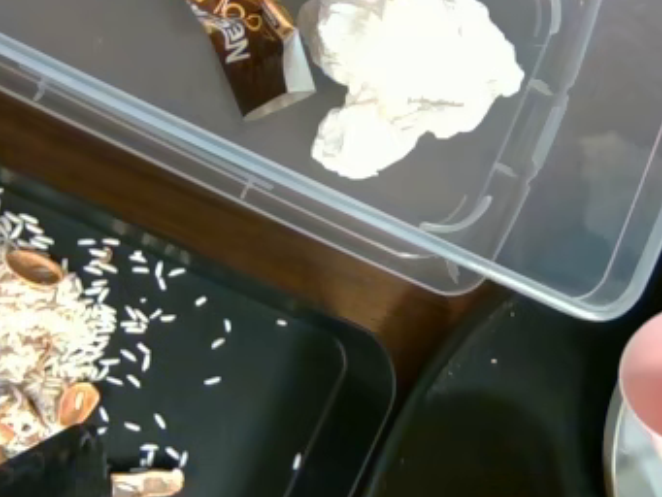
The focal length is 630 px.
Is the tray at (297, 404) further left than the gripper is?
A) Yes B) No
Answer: A
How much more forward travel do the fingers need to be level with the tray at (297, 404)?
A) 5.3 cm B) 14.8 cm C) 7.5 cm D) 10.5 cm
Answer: B
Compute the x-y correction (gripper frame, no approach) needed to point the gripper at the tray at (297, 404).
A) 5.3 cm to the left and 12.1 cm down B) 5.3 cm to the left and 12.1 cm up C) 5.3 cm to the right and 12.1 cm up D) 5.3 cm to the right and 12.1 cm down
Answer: A
